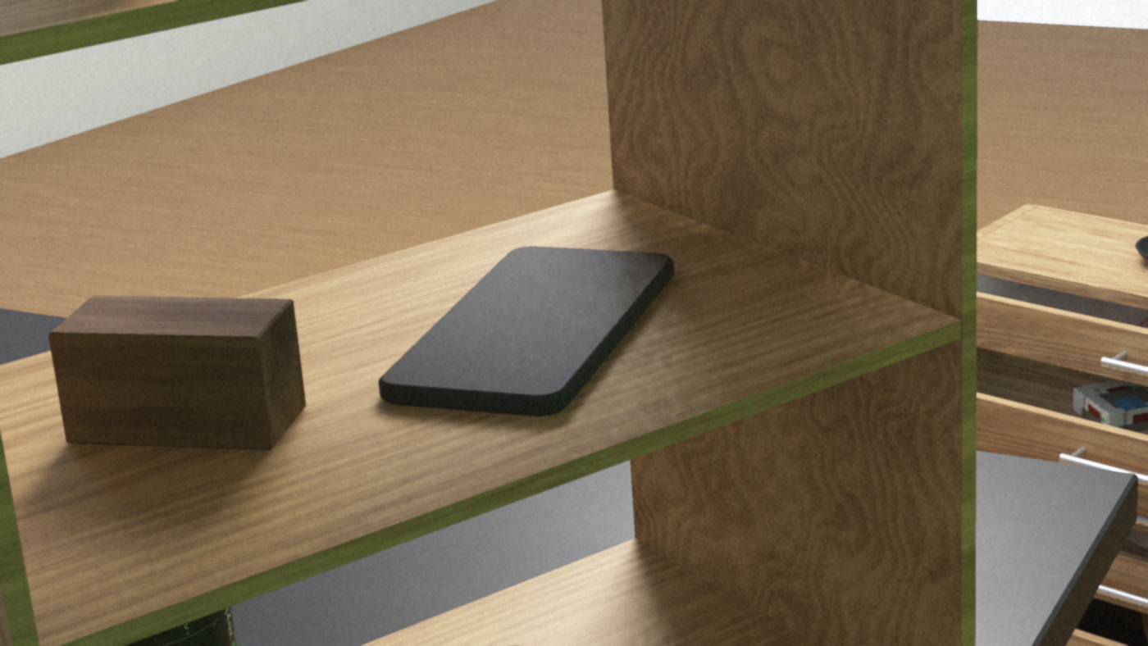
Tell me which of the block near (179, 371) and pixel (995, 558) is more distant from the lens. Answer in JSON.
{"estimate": "pixel (995, 558)"}

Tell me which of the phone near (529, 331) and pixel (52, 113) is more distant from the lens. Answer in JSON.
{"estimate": "pixel (52, 113)"}

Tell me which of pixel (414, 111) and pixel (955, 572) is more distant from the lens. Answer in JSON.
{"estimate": "pixel (414, 111)"}

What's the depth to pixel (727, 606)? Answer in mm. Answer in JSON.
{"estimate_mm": 1009}

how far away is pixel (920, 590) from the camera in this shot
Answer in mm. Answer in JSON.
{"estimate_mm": 899}

